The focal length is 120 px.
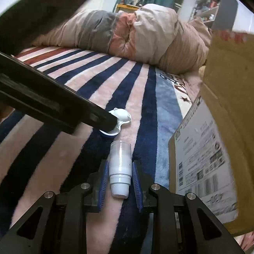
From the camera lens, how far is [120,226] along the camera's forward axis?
0.086m

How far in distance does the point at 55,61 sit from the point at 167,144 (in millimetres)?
409

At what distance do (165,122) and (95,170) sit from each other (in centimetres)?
15.7

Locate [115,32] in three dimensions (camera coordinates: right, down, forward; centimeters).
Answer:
(-3.9, -41.6, 40.4)

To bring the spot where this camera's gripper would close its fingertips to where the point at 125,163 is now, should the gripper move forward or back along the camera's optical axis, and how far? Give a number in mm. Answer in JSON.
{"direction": "back", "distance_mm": 22}

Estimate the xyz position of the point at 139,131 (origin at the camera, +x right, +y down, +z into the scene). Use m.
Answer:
(0.019, 0.007, 0.184)

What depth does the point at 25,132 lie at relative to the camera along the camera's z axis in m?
0.117

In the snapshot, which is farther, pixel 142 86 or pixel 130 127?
pixel 142 86

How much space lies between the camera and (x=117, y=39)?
42.6 cm

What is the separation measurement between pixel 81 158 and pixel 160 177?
98mm

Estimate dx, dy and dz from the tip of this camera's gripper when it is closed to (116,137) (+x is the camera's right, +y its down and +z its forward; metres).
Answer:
(-0.006, -0.029, 0.035)

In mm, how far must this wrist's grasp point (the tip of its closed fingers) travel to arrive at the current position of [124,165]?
27

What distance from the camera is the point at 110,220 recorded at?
8.8 centimetres

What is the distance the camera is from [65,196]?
0.064m

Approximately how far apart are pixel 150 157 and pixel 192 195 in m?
0.093

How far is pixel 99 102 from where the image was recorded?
20.3 centimetres

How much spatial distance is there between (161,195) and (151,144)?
0.109 m

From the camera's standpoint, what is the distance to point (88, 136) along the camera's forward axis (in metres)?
0.149

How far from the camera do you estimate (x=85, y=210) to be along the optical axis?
6.1 cm

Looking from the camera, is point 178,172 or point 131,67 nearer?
point 178,172

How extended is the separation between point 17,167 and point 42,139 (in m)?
0.048

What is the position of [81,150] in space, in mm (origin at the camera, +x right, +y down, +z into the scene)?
(-52, 27, 131)

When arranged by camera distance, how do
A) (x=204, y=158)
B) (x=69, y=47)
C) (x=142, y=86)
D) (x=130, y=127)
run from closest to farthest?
1. (x=204, y=158)
2. (x=130, y=127)
3. (x=142, y=86)
4. (x=69, y=47)

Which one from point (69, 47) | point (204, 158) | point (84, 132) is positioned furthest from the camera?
point (69, 47)

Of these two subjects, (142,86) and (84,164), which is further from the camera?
(142,86)

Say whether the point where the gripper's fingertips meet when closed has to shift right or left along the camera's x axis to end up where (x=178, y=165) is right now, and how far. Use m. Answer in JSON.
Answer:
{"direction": "right", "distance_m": 0.070}

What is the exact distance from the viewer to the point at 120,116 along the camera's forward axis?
0.169 meters
